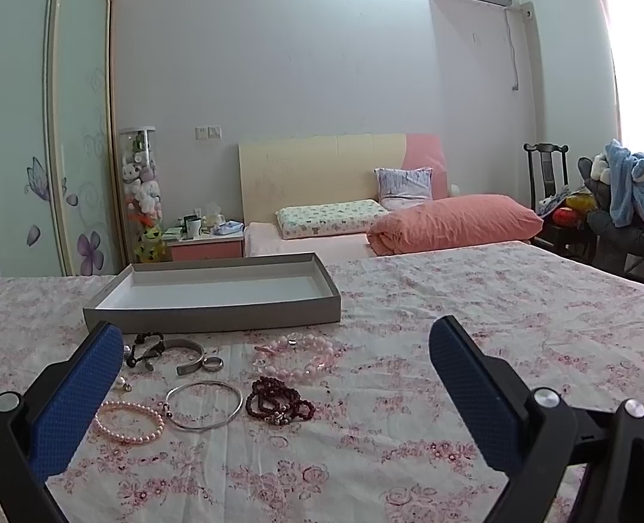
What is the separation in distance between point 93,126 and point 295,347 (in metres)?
2.147

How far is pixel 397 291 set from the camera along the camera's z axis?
535 mm

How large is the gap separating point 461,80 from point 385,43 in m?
0.697

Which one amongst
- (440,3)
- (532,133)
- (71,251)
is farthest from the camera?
(532,133)

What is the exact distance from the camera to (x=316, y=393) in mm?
313

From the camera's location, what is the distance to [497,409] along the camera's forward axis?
0.238 feet

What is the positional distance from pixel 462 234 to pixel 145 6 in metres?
2.509

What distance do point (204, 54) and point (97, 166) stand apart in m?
1.055

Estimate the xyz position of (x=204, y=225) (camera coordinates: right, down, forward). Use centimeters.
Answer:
(-74.4, -21.9, 225.5)

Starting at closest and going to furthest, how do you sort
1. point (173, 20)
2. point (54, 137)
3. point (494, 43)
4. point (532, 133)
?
point (54, 137) < point (173, 20) < point (494, 43) < point (532, 133)

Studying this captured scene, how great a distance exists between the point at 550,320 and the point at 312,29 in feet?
8.265

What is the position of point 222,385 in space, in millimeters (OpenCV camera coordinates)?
(-90, 118, 324)

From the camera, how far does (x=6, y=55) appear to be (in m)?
0.874

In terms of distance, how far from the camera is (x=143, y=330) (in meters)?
0.409

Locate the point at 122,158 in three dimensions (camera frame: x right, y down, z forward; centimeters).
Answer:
(-127.1, -64.1, 204.8)

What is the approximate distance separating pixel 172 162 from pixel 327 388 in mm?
2342

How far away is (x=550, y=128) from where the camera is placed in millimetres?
2642

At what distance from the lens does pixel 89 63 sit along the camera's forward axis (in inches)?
65.55

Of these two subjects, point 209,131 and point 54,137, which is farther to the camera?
point 209,131

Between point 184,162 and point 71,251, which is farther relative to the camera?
point 184,162

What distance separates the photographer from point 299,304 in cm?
43.1

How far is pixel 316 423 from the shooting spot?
0.275 meters

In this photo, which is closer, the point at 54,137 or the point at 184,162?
the point at 54,137
